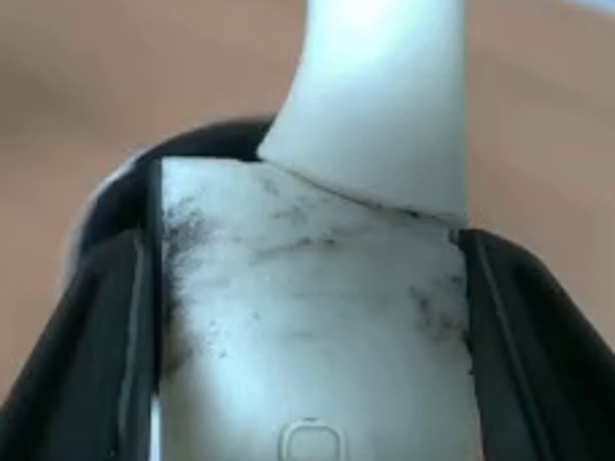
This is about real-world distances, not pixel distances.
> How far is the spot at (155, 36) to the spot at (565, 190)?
33.4 cm
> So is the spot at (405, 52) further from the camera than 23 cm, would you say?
No
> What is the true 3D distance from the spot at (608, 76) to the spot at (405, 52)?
52.7 cm
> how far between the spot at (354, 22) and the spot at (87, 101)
49.3 cm
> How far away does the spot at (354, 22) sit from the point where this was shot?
18.4 cm
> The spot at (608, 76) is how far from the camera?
66.5 cm
